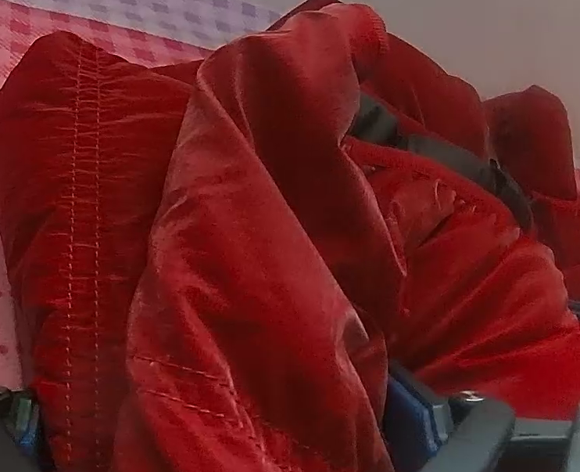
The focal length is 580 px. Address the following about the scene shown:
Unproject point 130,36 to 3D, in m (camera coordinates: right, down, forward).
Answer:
(-0.097, -0.123, 0.335)

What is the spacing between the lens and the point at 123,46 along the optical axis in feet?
1.049

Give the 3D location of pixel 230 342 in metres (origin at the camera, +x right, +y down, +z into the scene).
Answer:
(-0.010, 0.017, 0.095)

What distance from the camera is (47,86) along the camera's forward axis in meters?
0.138

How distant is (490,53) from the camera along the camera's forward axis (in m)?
0.530

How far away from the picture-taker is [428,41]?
506 millimetres

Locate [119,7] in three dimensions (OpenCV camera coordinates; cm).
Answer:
(-11.1, -15.3, 35.7)

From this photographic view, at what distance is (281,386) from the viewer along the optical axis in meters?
0.094

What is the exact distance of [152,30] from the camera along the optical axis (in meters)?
0.355

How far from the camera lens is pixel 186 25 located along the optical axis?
387 mm

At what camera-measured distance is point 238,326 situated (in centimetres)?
9.6

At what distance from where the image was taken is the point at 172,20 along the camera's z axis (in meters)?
0.381
